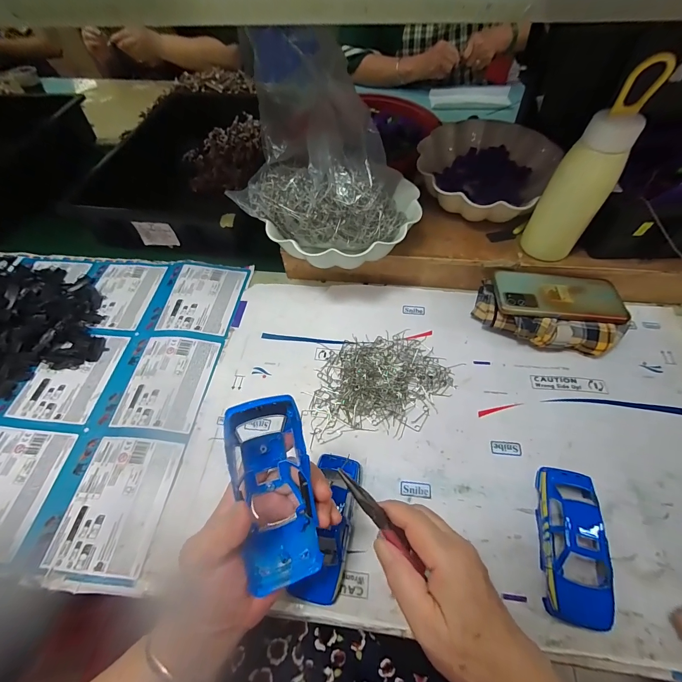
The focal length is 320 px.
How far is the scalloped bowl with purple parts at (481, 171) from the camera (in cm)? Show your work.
Edge pixels: (417, 159), (561, 159)
Actual size across the view: about 23.4 cm
Apparent size = 561 - 417 = 144 px
Distance from the camera = focal length * actual size / apparent size = 320 * 23.4 / 144 = 52.0 cm
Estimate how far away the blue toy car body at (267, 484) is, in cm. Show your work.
Edge pixels: (257, 398), (289, 586)
Actual size across the view: about 13.9 cm
Apparent size = sqrt((289 - 257)^2 + (586 - 398)^2) = 191 px
Distance from the camera = focal length * actual size / apparent size = 320 * 13.9 / 191 = 23.3 cm
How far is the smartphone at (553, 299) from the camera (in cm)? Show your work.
Edge pixels: (494, 291), (623, 302)
Actual size across the view: about 17.4 cm
Apparent size = sqrt((623 - 494)^2 + (302 - 291)^2) = 129 px
Distance from the camera = focal length * actual size / apparent size = 320 * 17.4 / 129 = 43.2 cm
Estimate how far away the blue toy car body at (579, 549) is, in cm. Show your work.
Edge pixels: (568, 470), (581, 628)
Actual size across the view: about 15.2 cm
Apparent size = sqrt((581 - 568)^2 + (628 - 470)^2) = 159 px
Distance from the camera = focal length * actual size / apparent size = 320 * 15.2 / 159 = 30.6 cm
